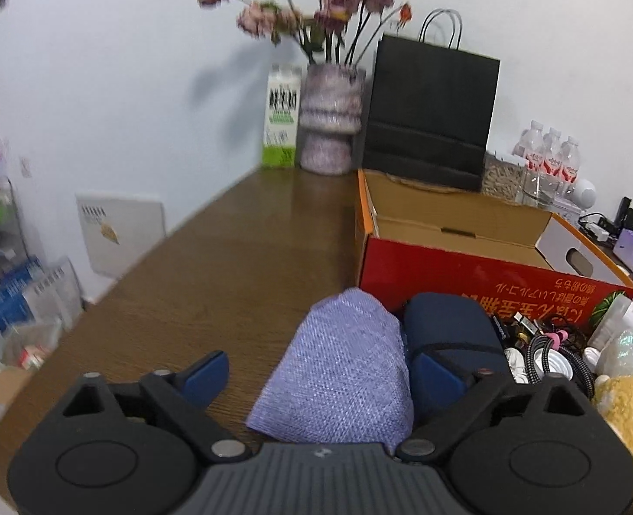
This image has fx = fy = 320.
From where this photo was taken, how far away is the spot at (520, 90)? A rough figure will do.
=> About 0.61 m from the camera.
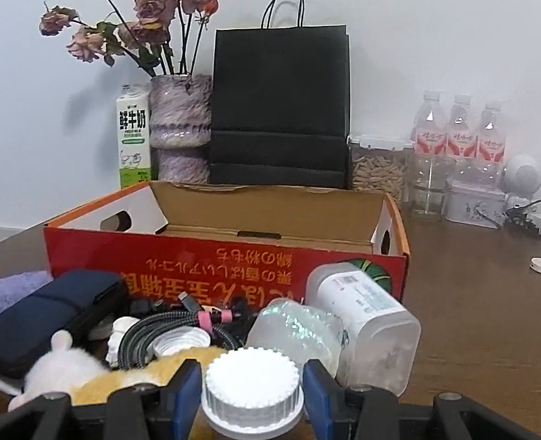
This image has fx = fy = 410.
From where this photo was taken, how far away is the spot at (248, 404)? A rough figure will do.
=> About 0.12 m from the camera.
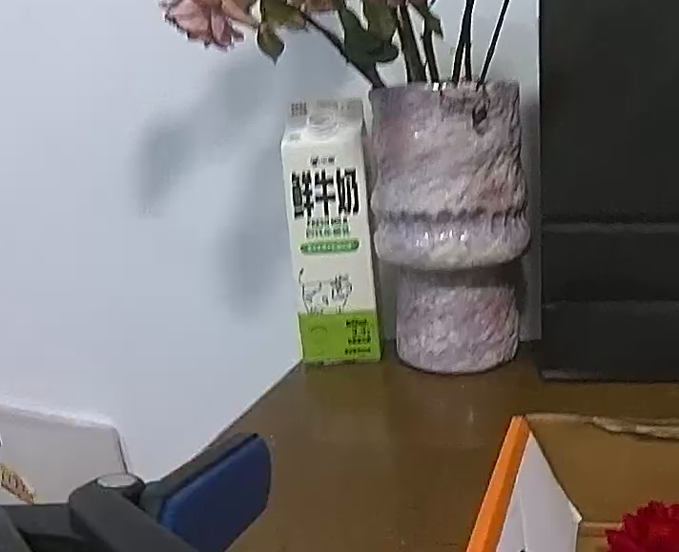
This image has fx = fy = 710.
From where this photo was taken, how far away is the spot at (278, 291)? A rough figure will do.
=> About 0.79 m from the camera.
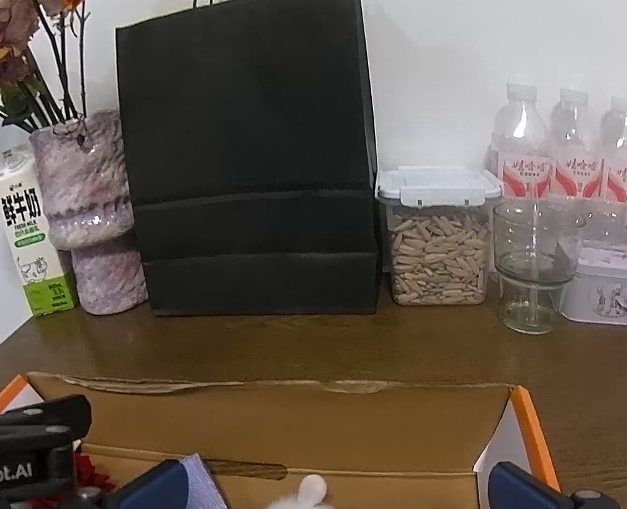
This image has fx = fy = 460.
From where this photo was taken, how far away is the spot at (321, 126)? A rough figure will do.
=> About 0.41 m from the camera.
